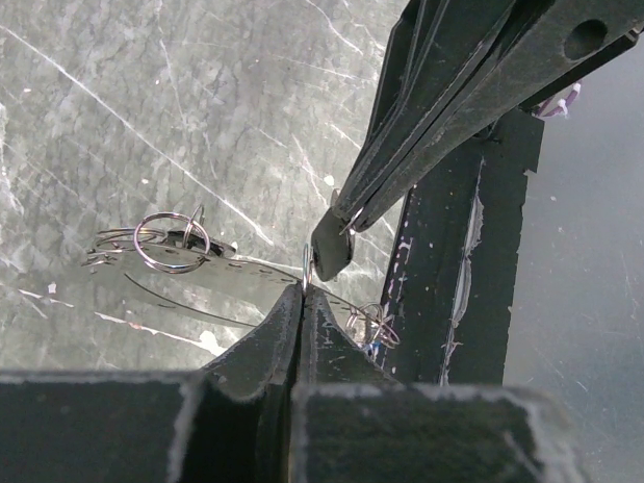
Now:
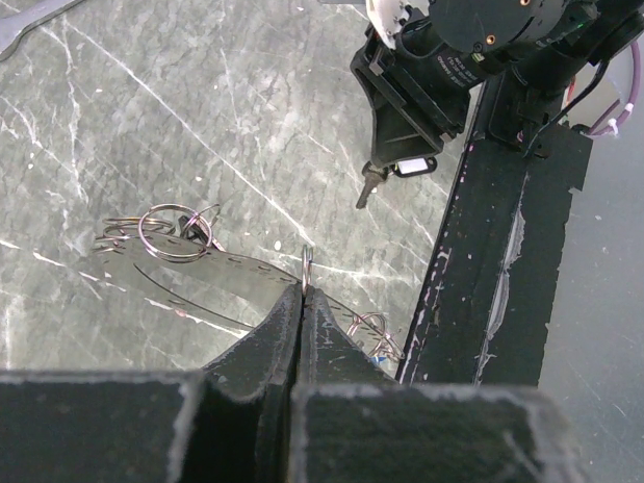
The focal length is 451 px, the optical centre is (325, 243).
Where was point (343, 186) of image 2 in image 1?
[299, 181]
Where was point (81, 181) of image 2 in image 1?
[14, 191]
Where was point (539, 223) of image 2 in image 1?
[497, 207]
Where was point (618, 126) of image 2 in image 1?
[567, 106]
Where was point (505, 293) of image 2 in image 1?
[467, 279]
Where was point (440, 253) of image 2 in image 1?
[401, 244]
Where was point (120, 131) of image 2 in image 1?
[54, 134]
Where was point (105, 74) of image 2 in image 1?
[33, 72]
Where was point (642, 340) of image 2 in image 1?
[599, 316]
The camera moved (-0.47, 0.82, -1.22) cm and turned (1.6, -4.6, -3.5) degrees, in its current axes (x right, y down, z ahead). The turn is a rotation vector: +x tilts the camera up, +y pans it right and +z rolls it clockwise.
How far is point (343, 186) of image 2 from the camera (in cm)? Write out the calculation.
In image 1: (299, 181)
Lens distortion: small
With the camera's turn undone = (299, 181) rotated by (-1.6, 4.6, 3.5) degrees = (339, 193)
Parallax in y = 193 - 186 = 7 px, too small to triangulate
Depth: about 42.3 cm
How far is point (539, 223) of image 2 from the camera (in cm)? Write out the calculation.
In image 1: (497, 207)
Lens distortion: small
With the camera's turn undone = (497, 207) rotated by (-1.6, 4.6, 3.5) degrees = (541, 231)
Parallax in y = 231 - 223 = 8 px, too small to triangulate
Depth: about 43.4 cm
